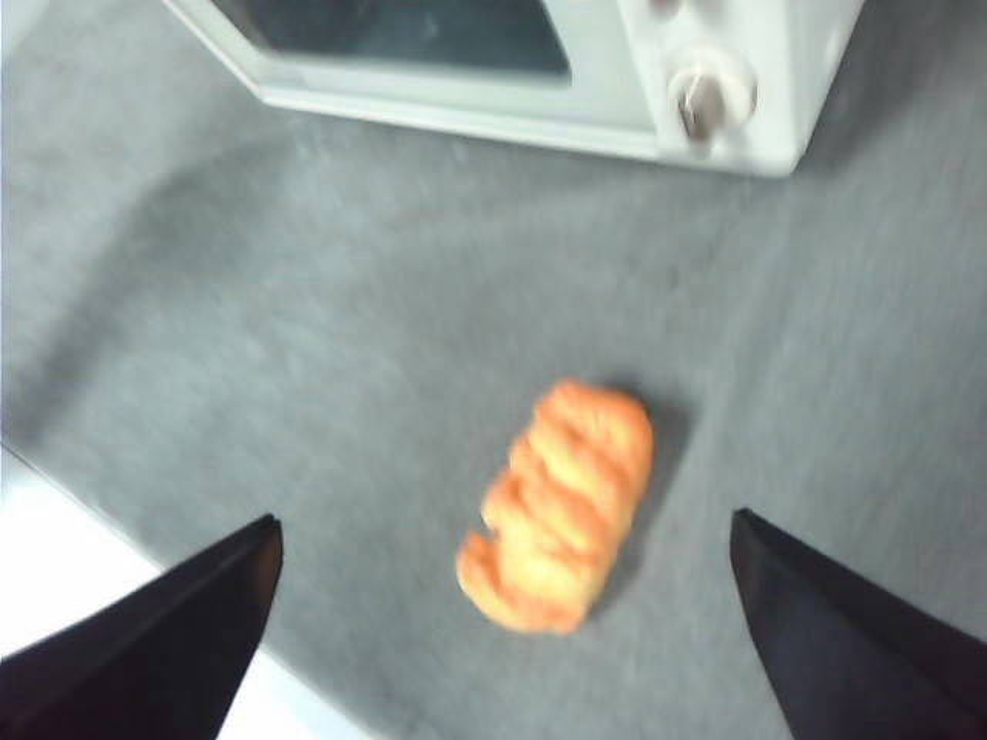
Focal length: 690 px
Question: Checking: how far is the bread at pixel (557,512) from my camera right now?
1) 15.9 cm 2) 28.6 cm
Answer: 2

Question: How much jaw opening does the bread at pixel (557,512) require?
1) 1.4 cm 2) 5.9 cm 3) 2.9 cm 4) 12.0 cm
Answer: 2

